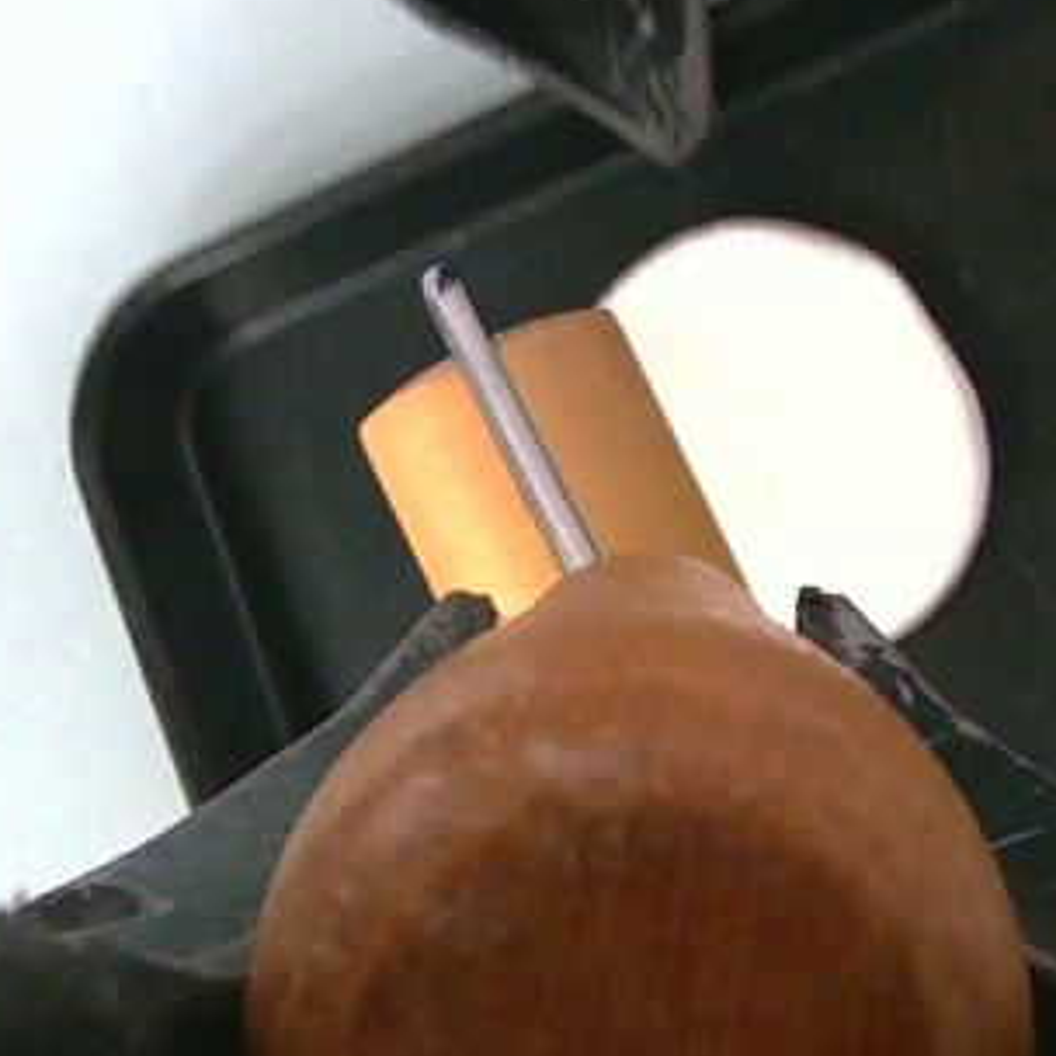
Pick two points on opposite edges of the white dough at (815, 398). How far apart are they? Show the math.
True size ~ 9.0 cm
Endpoints: (725, 225), (928, 616)
Size in pixels = sqrt((928 - 725)**2 + (616 - 225)**2) = 441 px
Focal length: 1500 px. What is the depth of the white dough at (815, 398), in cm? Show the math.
Distance = focal length * true size / size in pixels = 1500 * 9.0 / 441 = 30.6 cm
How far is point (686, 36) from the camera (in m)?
0.281
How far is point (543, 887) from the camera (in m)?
0.060
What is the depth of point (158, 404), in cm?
33.7
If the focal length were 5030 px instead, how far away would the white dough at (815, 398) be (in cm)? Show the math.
Distance = focal length * true size / size in pixels = 5030 * 9.0 / 441 = 102.7 cm
